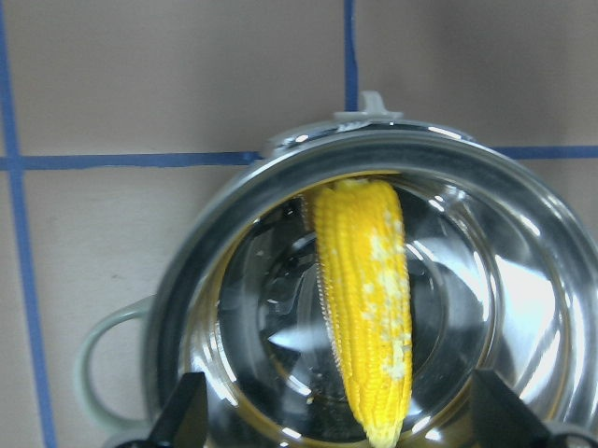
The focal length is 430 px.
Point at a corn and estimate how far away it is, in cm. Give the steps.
Location: (356, 212)
Edge pixels: (327, 319), (408, 307)
Size in the image = √((408 - 327)² + (319 - 307)²) = 82 px
Physical size ≈ 5.1 cm
Depth = focal length · physical size / size in the image = 430 · 5.1 / 82 = 26.7 cm
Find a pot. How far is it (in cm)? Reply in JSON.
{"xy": [256, 326], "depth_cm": 30.5}
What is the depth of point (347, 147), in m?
0.216
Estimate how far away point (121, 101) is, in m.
0.325
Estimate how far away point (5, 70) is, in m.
0.316
